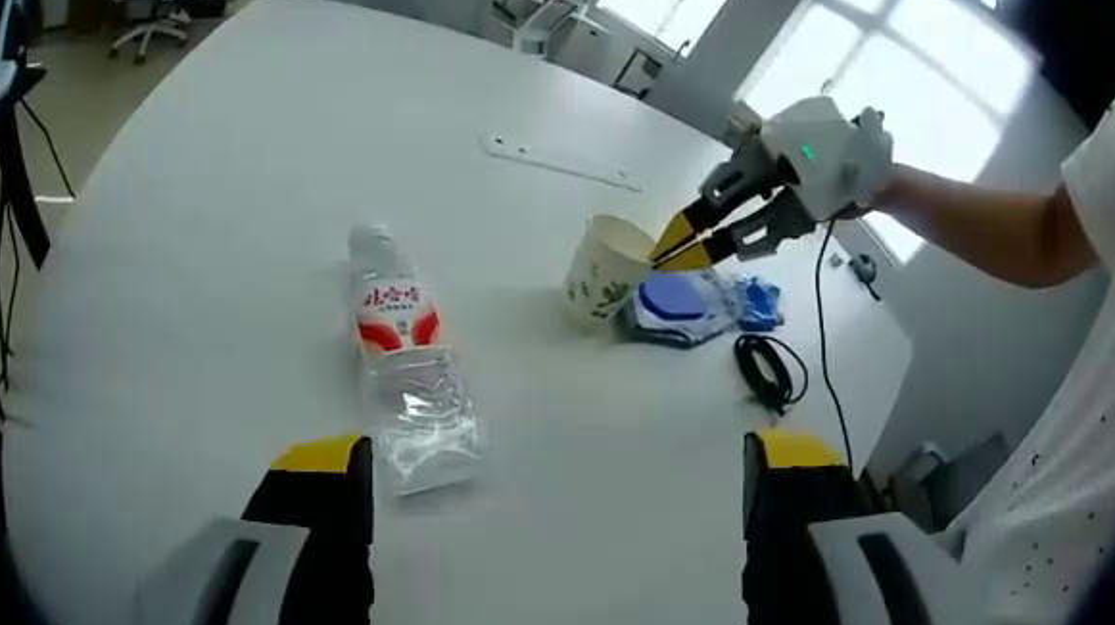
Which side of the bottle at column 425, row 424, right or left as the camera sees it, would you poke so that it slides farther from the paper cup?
Right
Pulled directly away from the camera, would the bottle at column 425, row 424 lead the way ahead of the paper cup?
No
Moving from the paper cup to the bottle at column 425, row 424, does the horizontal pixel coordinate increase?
No
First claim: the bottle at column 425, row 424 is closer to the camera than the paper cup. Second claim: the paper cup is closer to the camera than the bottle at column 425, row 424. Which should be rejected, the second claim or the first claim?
The second claim
